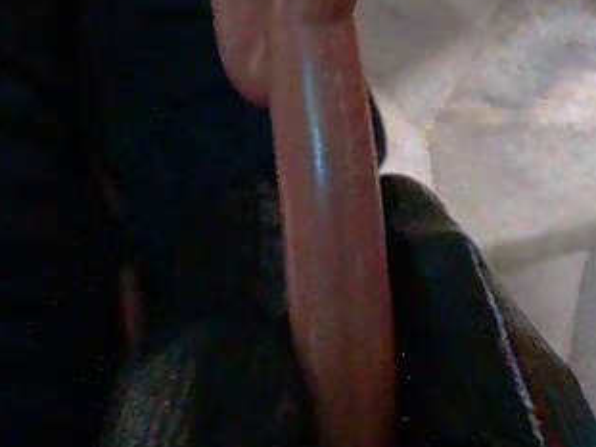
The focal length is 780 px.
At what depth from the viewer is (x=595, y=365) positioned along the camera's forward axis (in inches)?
29.73

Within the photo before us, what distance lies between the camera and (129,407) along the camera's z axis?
0.188 ft

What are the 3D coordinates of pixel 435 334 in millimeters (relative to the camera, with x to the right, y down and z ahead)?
(11, 9, 61)

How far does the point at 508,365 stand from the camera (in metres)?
0.06

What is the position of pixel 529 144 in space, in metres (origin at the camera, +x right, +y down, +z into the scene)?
(0.239, -0.082, 0.811)

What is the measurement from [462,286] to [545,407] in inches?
0.44

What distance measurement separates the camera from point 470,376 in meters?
0.06

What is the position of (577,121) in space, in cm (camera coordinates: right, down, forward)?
(29.1, -10.7, 81.9)

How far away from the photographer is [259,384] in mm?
57

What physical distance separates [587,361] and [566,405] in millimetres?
749

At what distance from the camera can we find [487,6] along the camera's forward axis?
0.86 metres

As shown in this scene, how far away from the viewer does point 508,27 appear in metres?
0.85

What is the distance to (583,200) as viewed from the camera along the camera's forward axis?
0.80 m

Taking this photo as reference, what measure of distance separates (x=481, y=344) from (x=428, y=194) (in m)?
0.02

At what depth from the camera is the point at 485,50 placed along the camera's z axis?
840mm
